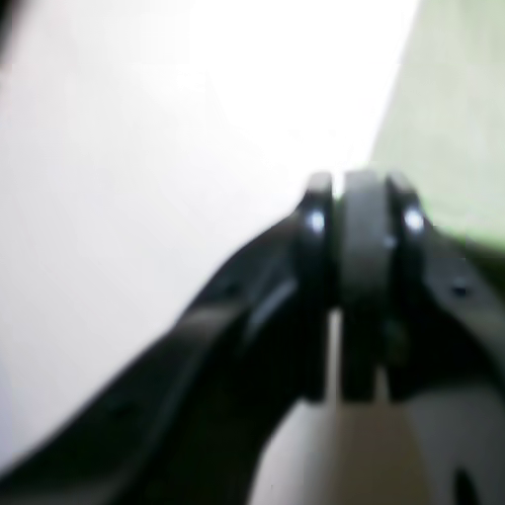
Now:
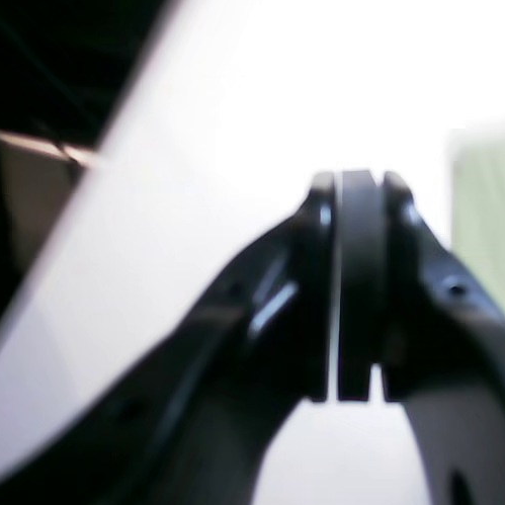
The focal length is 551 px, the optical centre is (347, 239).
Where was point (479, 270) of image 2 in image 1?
[455, 140]
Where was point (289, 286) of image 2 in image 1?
on the gripper
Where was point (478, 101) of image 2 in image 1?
out of view
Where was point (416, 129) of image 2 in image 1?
out of view
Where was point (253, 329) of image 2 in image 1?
on the gripper
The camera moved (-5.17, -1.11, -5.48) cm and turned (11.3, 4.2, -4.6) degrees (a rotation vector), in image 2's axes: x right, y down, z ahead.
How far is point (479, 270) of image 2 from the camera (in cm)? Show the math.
Match in image 1: (455, 140)
Lens distortion: small
With the camera's turn undone = (455, 140) rotated by (-11.3, -4.2, 4.6) degrees = (415, 257)
Shift in x = 415 - 479 = -64 px
Pixels from centre = 415 - 347 = 68 px
Depth = (focal length × move right - pixels from centre × move ahead) / shift = (551 × (-5.17) - 68 × (-5.48)) / (-64) = (-2848.67 - (-372.64)) / (-64) = -2476.03 / (-64) = 38.7 cm
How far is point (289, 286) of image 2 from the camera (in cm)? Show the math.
Match in image 1: it moves with the camera, so can't triangulate
Estimated depth ≈ 9.2 cm
